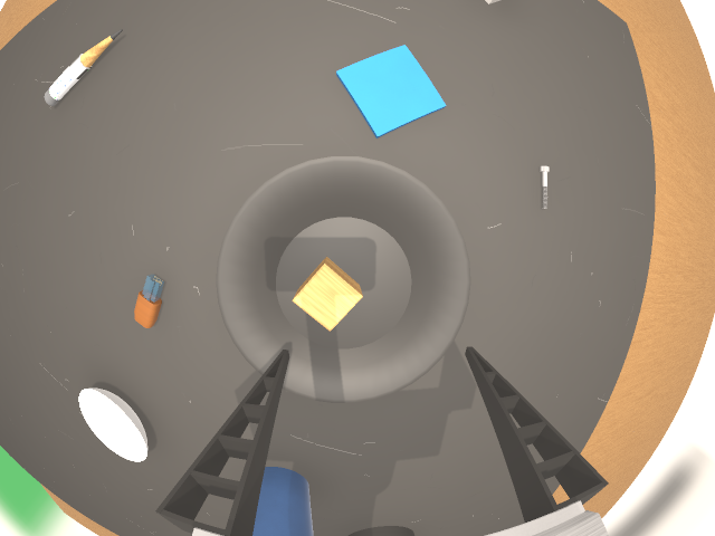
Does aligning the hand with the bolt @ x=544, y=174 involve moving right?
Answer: yes
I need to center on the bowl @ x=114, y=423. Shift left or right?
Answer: left
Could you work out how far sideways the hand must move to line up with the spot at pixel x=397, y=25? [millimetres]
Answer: right: 15 millimetres
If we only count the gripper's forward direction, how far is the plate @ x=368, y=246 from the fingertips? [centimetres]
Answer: 3.7 centimetres
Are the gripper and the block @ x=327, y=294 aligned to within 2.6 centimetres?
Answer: no
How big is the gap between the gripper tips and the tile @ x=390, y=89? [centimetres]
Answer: 15.5 centimetres
